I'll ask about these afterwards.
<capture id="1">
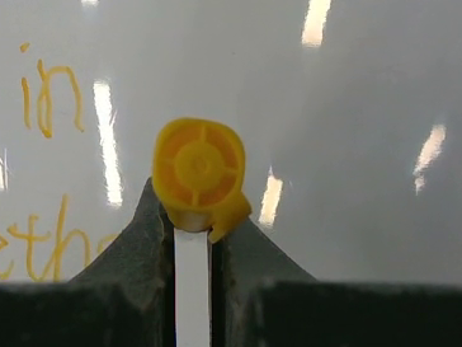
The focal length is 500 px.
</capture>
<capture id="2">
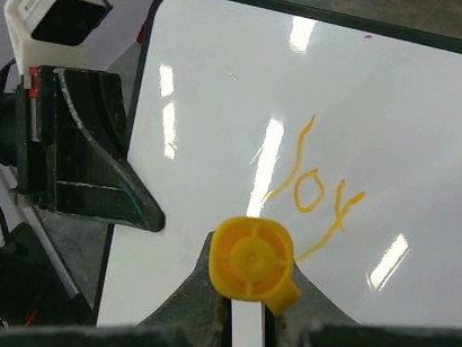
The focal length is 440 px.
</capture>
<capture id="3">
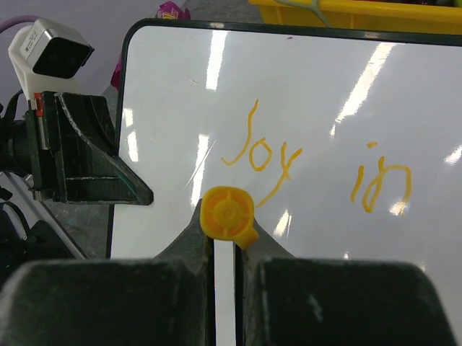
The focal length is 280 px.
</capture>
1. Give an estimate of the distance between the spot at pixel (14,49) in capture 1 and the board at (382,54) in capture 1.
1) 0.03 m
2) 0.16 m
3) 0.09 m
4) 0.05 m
2)
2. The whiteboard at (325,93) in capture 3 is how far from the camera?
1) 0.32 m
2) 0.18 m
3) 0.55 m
2)
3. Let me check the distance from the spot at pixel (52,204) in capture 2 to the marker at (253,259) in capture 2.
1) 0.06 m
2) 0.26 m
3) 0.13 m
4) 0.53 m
2)
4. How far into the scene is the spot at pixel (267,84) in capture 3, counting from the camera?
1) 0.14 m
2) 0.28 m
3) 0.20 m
3)
